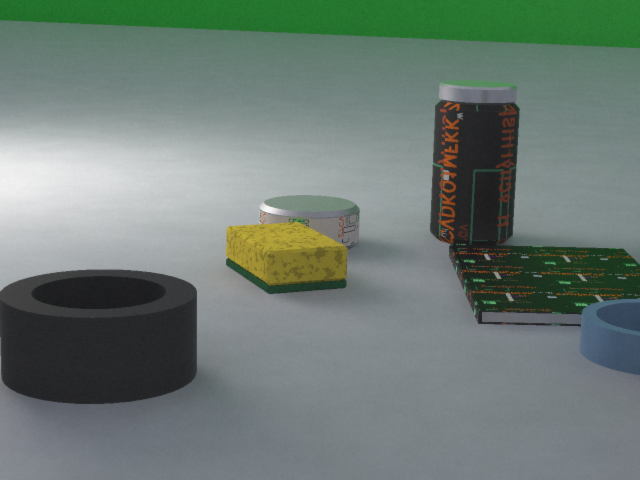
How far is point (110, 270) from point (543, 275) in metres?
0.347

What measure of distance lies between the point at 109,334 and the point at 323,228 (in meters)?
0.396

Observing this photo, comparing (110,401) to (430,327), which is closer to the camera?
(110,401)

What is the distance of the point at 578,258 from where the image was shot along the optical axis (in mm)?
1048

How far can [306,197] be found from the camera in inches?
44.91

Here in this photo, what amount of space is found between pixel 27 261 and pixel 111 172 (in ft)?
1.439

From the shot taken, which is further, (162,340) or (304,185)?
(304,185)

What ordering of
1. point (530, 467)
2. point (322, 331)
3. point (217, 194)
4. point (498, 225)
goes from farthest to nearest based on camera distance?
1. point (217, 194)
2. point (498, 225)
3. point (322, 331)
4. point (530, 467)

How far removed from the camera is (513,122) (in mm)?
1115

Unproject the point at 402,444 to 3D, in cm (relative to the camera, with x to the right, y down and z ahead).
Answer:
(4.1, 10.2, 66.2)

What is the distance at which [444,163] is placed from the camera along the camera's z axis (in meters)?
1.122

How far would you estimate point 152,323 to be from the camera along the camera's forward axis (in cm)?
71.4

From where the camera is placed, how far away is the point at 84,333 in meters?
0.702

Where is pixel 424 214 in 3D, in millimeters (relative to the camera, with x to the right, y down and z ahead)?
(100, -24, 1264)

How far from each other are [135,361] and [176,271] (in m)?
0.303

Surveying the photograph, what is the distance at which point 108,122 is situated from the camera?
1892 mm

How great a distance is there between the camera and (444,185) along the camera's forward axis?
3.690ft
